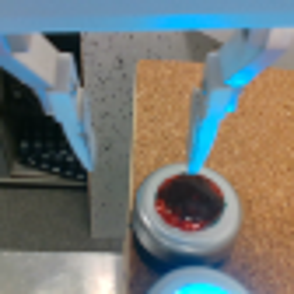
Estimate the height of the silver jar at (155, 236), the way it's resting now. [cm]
4.0 cm
